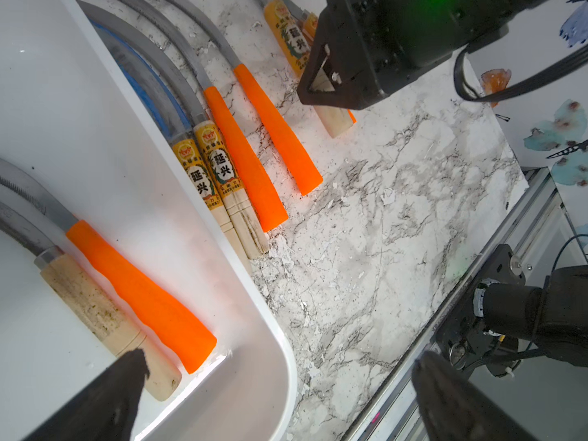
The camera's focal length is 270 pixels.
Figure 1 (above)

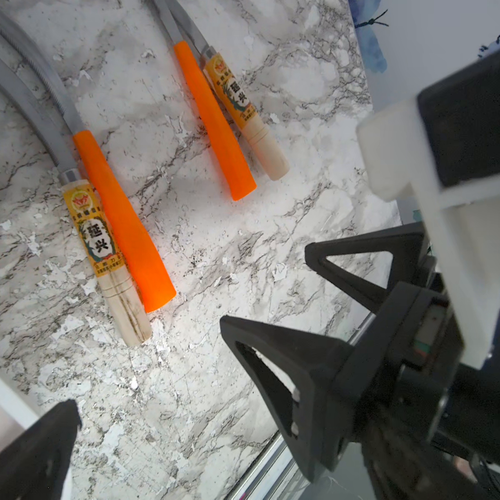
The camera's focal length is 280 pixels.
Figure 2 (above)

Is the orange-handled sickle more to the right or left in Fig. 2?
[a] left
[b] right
a
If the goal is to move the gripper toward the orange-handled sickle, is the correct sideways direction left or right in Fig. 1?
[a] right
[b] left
b
